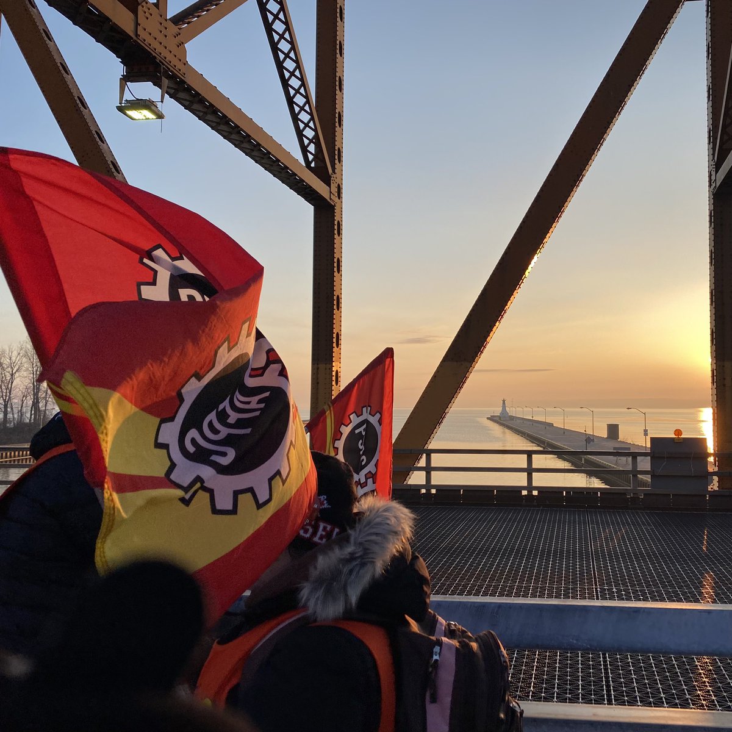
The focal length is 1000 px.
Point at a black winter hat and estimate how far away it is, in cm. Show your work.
Position in the image: (329, 502)
Opposite edges: (316, 546), (340, 461)
Span in pixels = √((340 - 316)² + (546 - 461)²) = 88 px
Physical span ≈ 24.9 cm
Distance = focal length · physical span / span in pixels = 1000 · 24.9 / 88 = 283.0 cm
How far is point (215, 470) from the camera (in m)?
2.609
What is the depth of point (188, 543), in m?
2.543
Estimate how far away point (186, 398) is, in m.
2.594
